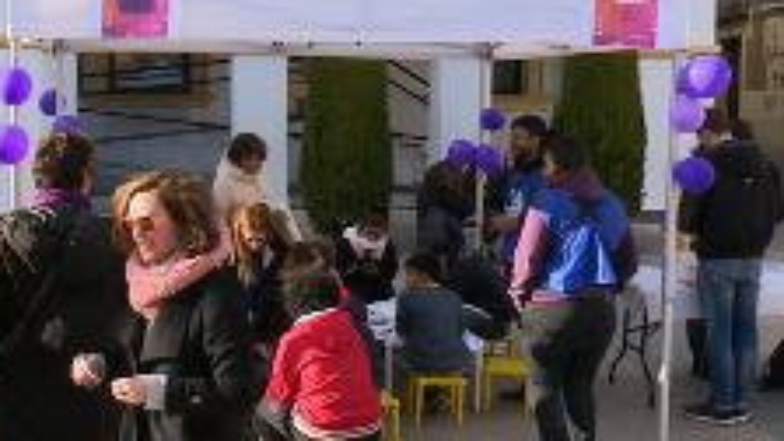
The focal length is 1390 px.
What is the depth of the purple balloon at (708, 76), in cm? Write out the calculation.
Edges: (677, 76), (732, 76)
True size ~ 24.1 cm
Apparent size = 732 - 677 = 55 px
Depth = focal length * true size / apparent size = 1390 * 24.1 / 55 = 609.1 cm
